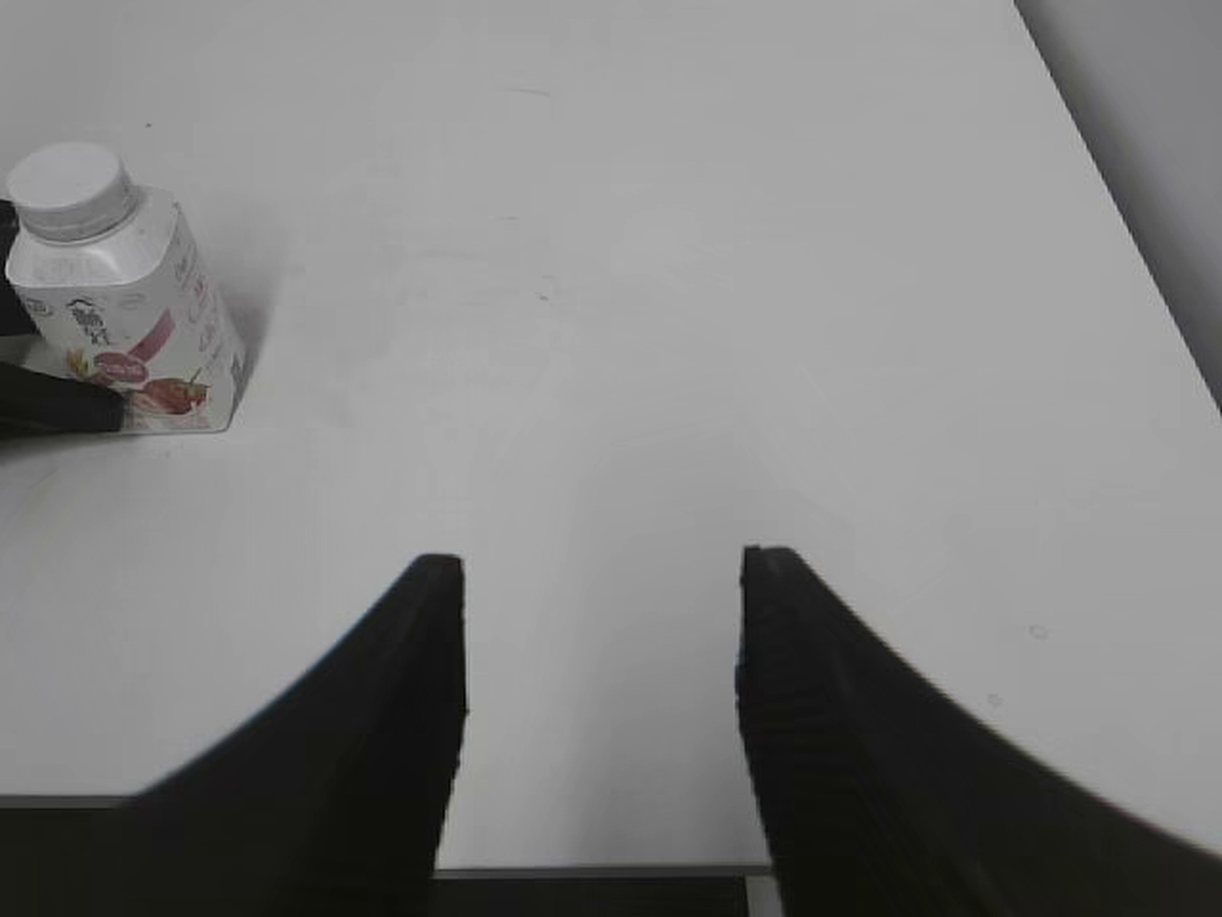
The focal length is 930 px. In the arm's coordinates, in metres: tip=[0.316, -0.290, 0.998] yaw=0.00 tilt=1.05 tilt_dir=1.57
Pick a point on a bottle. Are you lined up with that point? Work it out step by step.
Bottle: at (119, 306)
Going straight down, the gripper lands at: (588, 915)
Gap right in the picture ≈ -0.175 m
Gap up in the picture ≈ 0.194 m
Picture right, in the arm's axes = (cos(yaw), sin(yaw)) = (cos(0.00), sin(0.00)) = (1.000, 0.000)
Picture up, in the arm's axes = (-sin(yaw), cos(yaw)) = (0.000, 1.000)
Move = gap right × picture right + gap up × picture up = -0.175 × (1.000, 0.000) + 0.194 × (0.000, 1.000) = (-0.175, 0.194) m
Target = tip + move = (0.316, -0.290) + (-0.175, 0.194) = (0.141, -0.096) m
Distance to move = √((-0.175)² + 0.194²) = 0.261 m
Lined up (within 0.02 m)? 0.261 ≥ 0.02, so no
